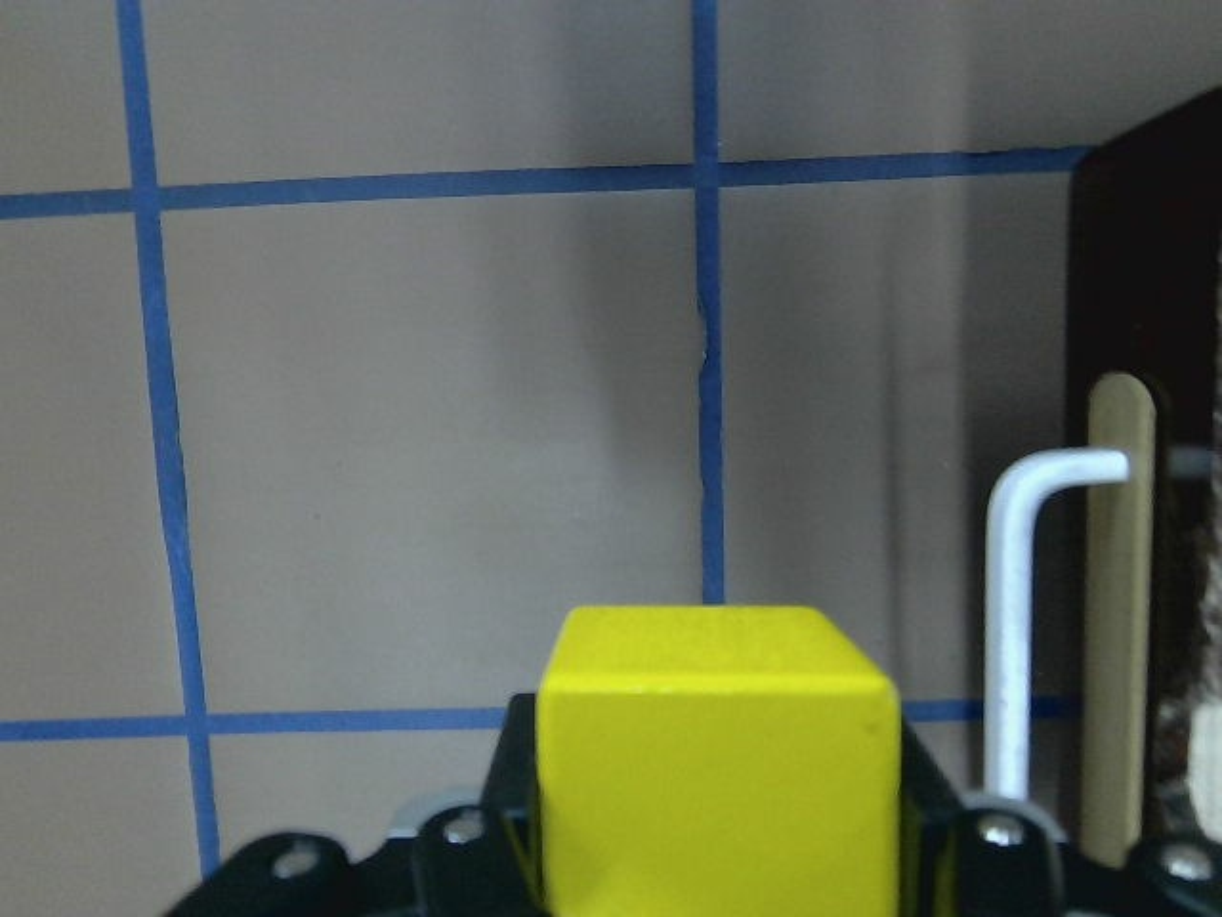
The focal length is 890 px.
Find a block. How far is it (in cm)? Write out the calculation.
Location: (718, 744)
Opposite edges: (539, 762), (898, 762)
Span in the image = 898 − 539 = 359 px
True span ≈ 4.9 cm
Distance from the camera = focal length × true span ÷ span in the image = 890 × 4.9 ÷ 359 = 12.1 cm
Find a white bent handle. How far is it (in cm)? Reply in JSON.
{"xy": [1037, 476], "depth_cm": 24.2}
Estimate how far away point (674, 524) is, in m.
0.405
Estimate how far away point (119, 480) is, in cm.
40.8
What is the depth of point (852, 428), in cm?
39.7
